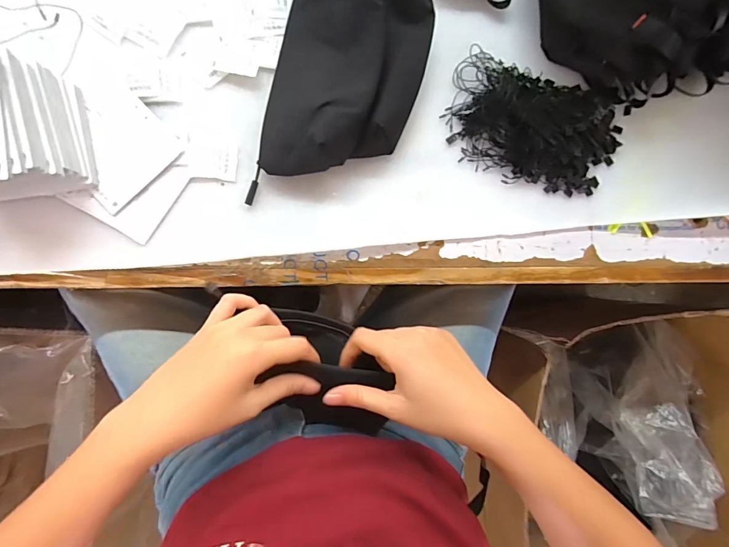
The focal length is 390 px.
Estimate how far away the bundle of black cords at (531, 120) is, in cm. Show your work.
Opposite edges: (452, 80), (621, 145)
Actual size ≈ 17.6 cm
Size in the image = √((621 - 452)² + (145 - 80)²) = 181 px
Depth = focal length × actual size / size in the image = 390 × 17.6 / 181 = 37.9 cm
